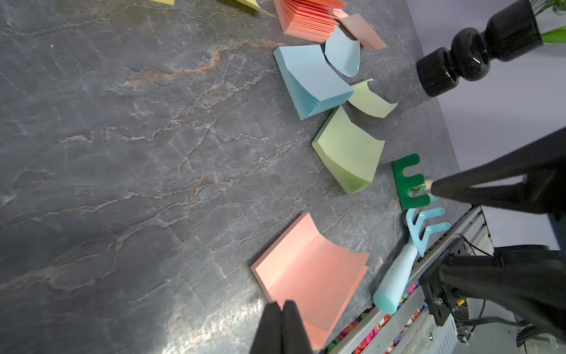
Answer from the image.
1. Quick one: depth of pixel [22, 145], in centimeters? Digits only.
12
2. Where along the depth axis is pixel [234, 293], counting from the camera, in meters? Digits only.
0.17
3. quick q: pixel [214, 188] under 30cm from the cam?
Yes.
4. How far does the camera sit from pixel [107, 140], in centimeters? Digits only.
14
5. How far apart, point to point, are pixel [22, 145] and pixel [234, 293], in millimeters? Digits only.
153
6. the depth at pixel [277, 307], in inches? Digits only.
3
